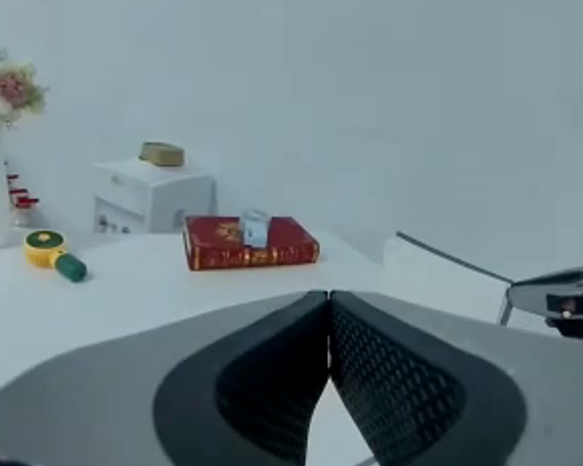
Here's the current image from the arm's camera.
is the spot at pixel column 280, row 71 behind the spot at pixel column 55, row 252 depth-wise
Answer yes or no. Yes
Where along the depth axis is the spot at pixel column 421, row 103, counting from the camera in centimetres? 76.0 cm
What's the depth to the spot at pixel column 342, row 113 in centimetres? 85.9 cm
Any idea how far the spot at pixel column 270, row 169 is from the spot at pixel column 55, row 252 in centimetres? 67.2 cm
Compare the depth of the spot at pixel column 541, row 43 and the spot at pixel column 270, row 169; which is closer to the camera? The spot at pixel column 541, row 43
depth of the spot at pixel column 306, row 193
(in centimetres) 98.3 cm
